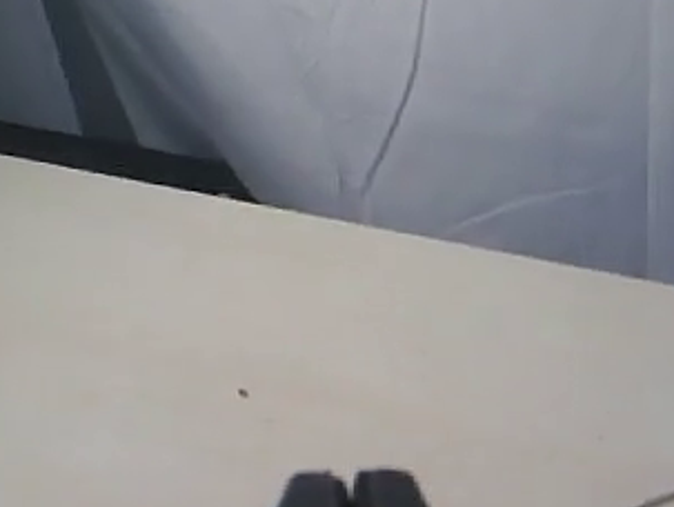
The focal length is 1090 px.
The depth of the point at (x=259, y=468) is 58cm.
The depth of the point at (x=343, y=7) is 84cm.
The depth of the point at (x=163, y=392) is 64cm.
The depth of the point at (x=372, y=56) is 85cm.
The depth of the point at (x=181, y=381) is 64cm.
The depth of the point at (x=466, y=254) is 72cm.
